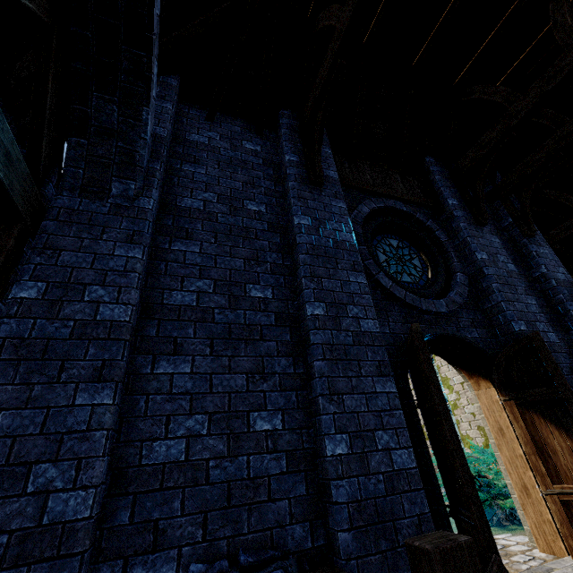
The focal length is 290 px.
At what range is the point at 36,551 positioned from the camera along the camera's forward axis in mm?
1826

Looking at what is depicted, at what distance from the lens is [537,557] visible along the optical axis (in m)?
3.68

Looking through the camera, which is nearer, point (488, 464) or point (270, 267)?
point (270, 267)

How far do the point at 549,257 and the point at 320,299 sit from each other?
21.1 ft

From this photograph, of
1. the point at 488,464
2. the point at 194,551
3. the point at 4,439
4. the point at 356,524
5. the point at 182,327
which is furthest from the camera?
the point at 488,464

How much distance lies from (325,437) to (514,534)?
4.45m

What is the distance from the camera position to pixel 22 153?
3.24 metres

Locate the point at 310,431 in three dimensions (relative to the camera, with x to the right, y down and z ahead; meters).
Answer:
(0.25, 1.55, 3.07)

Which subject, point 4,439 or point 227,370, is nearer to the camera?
point 4,439

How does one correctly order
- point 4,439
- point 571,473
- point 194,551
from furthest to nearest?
point 571,473
point 194,551
point 4,439

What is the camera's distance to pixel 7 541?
5.93 ft

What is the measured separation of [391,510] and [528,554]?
9.39ft

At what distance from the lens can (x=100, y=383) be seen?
2396mm

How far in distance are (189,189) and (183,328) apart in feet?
7.20

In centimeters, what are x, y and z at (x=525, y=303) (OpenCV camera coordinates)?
(441, 32, 527)

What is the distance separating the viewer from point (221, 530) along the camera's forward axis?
2412 mm

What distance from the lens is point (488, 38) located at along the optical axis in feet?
20.9

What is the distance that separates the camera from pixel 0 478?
1933mm

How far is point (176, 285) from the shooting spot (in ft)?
11.1

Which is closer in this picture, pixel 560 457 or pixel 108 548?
pixel 108 548

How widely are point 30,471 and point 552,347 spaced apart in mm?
6939

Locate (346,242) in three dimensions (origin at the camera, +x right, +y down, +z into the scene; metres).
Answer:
(0.93, -0.68, 4.41)

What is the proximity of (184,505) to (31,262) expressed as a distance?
2589 millimetres
